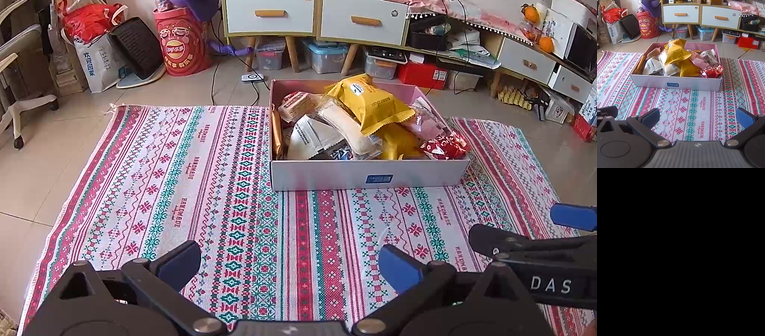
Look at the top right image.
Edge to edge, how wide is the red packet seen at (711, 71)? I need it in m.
~0.032 metres
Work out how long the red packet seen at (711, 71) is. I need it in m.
~0.060 metres
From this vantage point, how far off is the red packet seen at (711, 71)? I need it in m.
~0.297 metres
